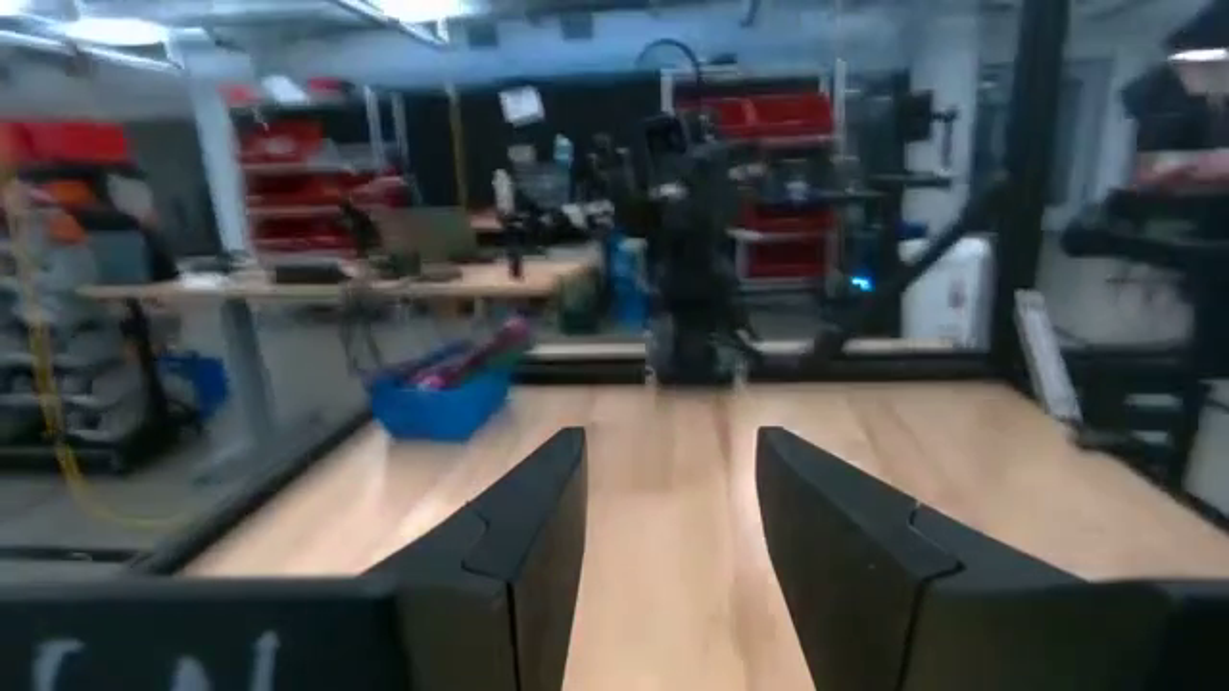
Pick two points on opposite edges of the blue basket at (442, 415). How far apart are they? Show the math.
Actual size ~ 14.0 cm
Edges: (372, 411), (503, 404)
Size in pixels = sqrt((503 - 372)**2 + (411 - 404)**2) = 131 px
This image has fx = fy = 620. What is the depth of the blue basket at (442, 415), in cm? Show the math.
Distance from the camera = focal length * actual size / size in pixels = 620 * 14.0 / 131 = 66.3 cm
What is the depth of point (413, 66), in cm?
480.3
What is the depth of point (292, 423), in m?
2.913
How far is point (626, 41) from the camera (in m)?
4.798
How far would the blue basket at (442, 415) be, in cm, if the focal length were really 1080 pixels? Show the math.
Distance from the camera = focal length * actual size / size in pixels = 1080 * 14.0 / 131 = 115.4 cm
